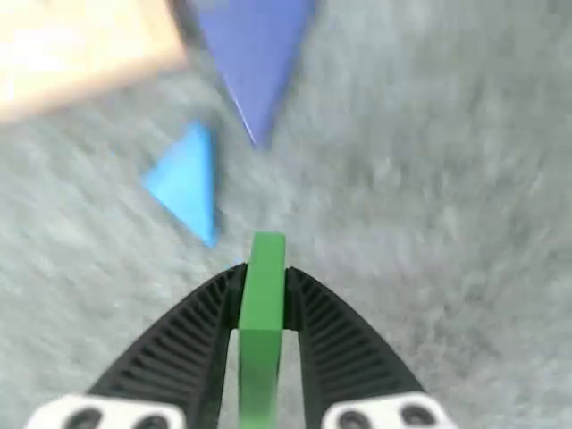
how far away is the point at (467, 135) from the camera in this shot
Roughly is fine. Don't use digits.
seventeen centimetres
Need depth of the point at (159, 273) from the camera. Roughly is fine. Don't use digits.
eighteen centimetres
Determine whether the point at (236, 86) is positioned farther from the camera than the point at (36, 300).
no
Depth estimate for the point at (395, 51), please. Roughly is fine. Don't use digits.
fifteen centimetres
What's the distance from my viewpoint to the point at (50, 185)? Roughly is fine. Don't use digits.
seventeen centimetres
Estimate the camera's range to the point at (393, 139). Roughly is fine. Don't use digits.
sixteen centimetres
Say how far the point at (395, 51) is from the point at (36, 300). Roughly is fine. Don't use digits.
nineteen centimetres
